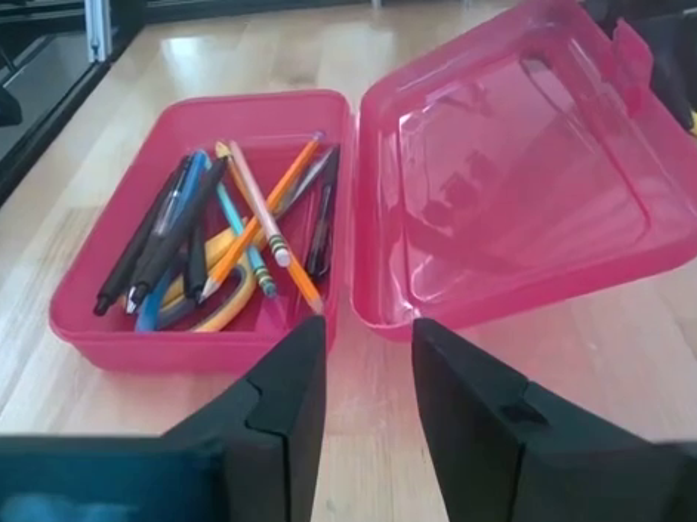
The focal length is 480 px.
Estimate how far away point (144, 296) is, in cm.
24.4
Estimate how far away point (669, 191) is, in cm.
17.0
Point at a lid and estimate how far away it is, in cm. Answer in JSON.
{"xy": [537, 185], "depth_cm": 21.9}
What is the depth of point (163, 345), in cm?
20.8
